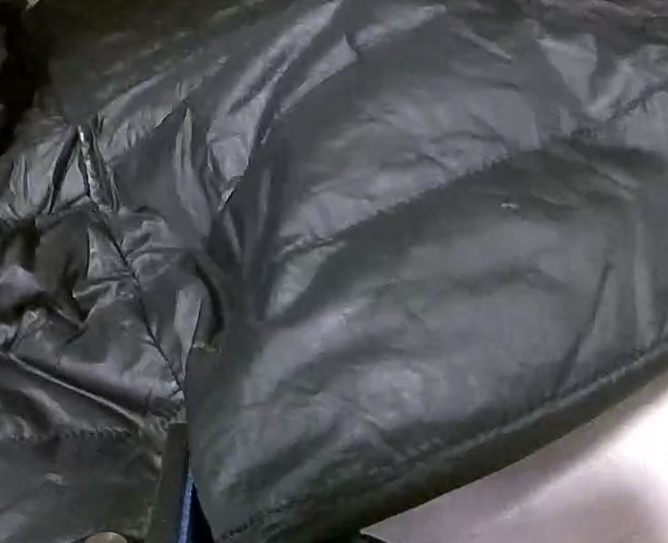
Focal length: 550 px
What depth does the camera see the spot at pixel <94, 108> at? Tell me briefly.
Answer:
The depth is 22.6 centimetres.
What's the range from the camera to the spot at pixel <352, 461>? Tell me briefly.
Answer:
Roughly 9.3 centimetres from the viewpoint.
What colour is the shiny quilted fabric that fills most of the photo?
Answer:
The shiny quilted fabric is dark grey to black.
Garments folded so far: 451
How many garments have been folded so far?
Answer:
So far, 451 garments have been folded.
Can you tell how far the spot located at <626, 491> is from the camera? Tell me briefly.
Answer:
Around 10.5 centimetres.
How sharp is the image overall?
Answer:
Somewhat soft and grainy
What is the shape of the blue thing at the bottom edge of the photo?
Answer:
A thin, narrow strip
